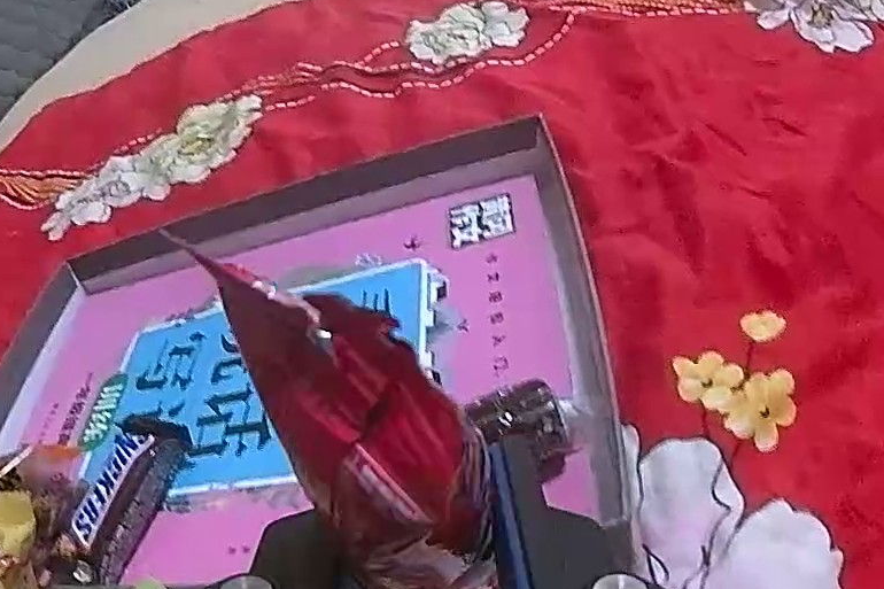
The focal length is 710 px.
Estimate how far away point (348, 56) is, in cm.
53.7
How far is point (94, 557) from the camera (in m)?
0.231
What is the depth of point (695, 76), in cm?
36.4
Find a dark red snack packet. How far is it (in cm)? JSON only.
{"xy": [388, 459], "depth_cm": 7.7}
